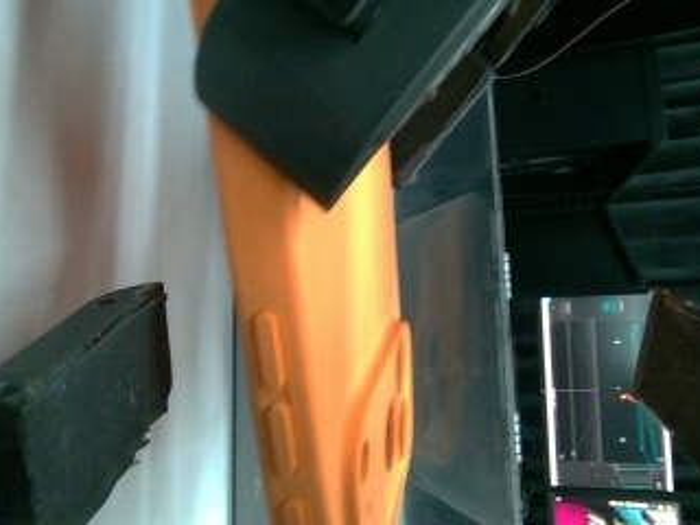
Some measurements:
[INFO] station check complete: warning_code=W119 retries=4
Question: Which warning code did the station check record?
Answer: W119

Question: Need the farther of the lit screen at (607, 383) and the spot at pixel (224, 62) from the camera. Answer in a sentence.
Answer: The lit screen at (607, 383) is the more distant one.

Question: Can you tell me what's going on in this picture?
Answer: A close-up view from a gripper shows a long orange object with raised oval ridges beside a clear plastic-looking panel, with pale fabric-like material on the left and lit screens in the dark background.

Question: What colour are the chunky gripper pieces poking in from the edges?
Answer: Black or very dark grey

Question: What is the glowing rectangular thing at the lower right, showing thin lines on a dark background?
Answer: It looks like a lit computer screen.

